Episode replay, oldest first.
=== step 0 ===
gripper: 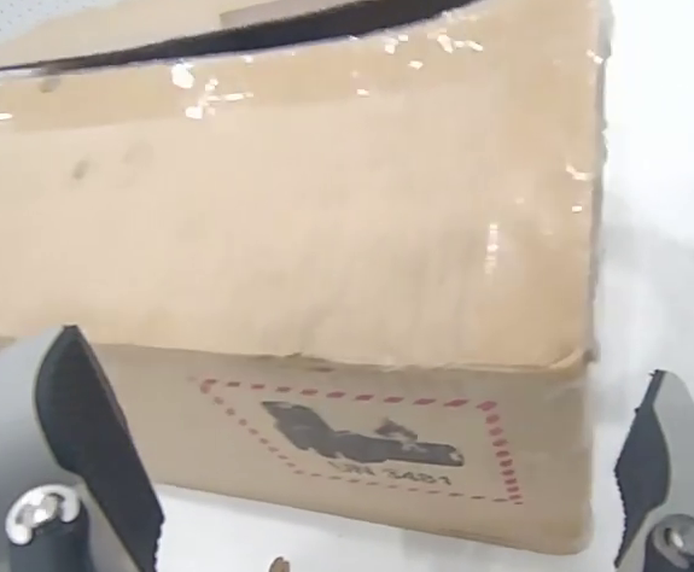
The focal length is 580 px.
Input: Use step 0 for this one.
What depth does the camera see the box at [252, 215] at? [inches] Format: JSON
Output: {"estimate_in": 7.0}
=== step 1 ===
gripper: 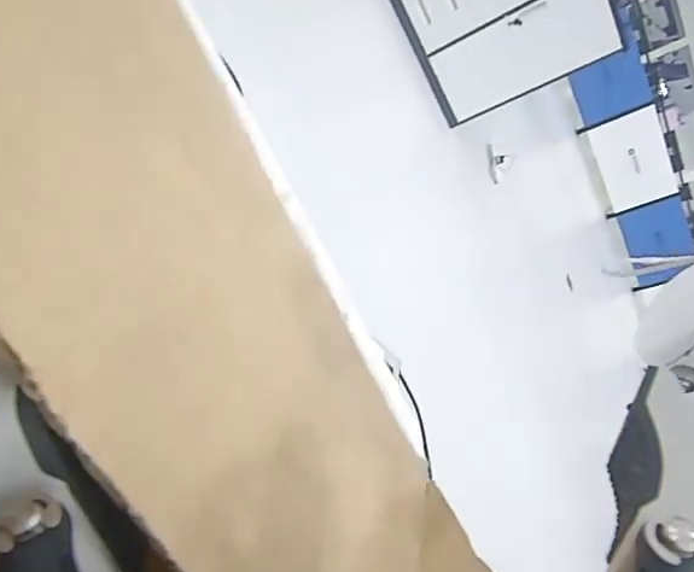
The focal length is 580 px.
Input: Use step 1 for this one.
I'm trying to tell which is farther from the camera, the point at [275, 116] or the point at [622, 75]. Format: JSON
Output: {"estimate": "point at [622, 75]"}
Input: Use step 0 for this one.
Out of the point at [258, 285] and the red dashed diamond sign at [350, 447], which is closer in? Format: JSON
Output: {"estimate": "point at [258, 285]"}
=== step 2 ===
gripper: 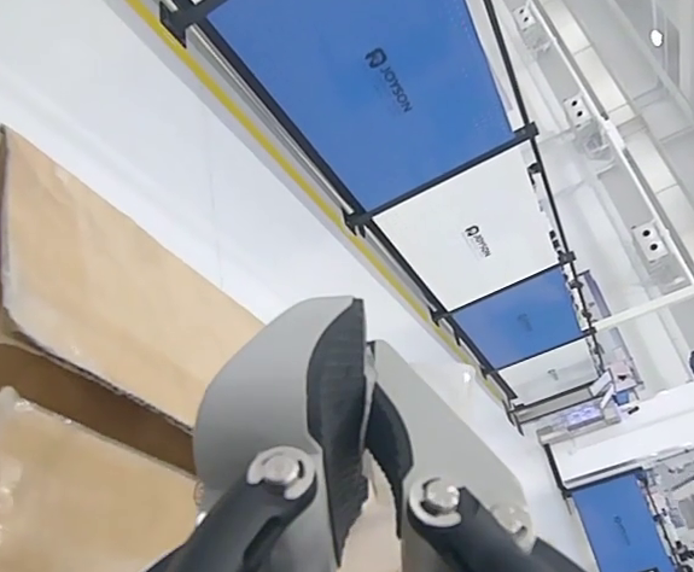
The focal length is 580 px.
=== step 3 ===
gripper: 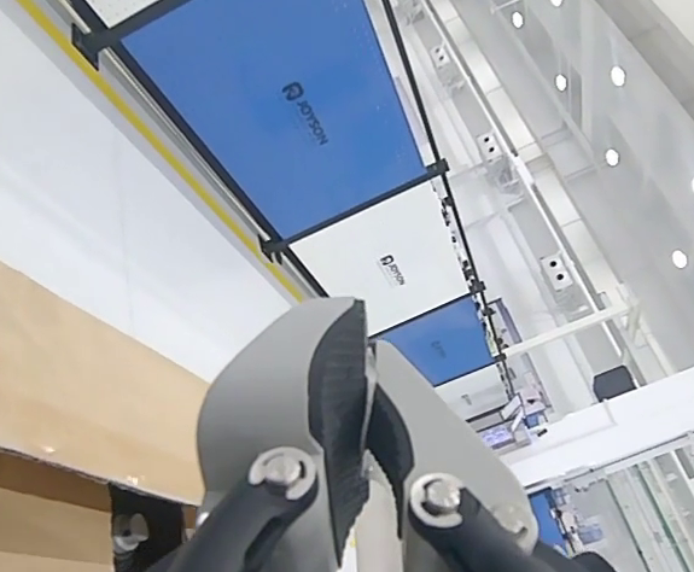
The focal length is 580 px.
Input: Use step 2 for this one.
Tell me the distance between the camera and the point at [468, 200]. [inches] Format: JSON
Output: {"estimate_in": 141.9}
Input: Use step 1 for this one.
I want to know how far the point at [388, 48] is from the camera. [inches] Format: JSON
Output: {"estimate_in": 105.2}
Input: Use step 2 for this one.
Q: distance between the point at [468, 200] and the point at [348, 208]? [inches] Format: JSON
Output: {"estimate_in": 29.6}
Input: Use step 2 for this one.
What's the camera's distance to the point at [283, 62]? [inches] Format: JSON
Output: {"estimate_in": 103.1}
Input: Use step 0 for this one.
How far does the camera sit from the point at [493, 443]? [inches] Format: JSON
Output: {"estimate_in": 6.3}
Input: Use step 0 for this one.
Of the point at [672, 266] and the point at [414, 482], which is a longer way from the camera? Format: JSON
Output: {"estimate": "point at [672, 266]"}
